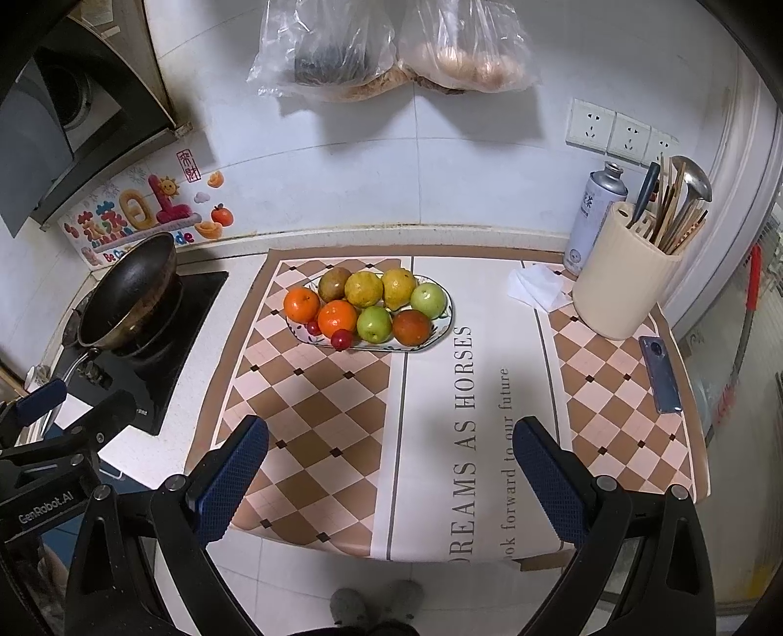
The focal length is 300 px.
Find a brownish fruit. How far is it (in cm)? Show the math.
Location: (411, 325)
Opposite edges: (392, 325), (430, 330)
Span in pixels = sqrt((430 - 392)**2 + (330 - 325)**2) = 38 px
True span ~ 5.6 cm
Distance from the camera = focal length * true span / span in pixels = 300 * 5.6 / 38 = 44.2 cm
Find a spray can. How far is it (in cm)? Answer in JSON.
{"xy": [605, 188], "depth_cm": 37.3}
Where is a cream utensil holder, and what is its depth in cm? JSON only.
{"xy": [624, 279], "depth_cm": 35.5}
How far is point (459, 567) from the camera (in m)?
0.829
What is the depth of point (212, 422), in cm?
41.9
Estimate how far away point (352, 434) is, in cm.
40.0
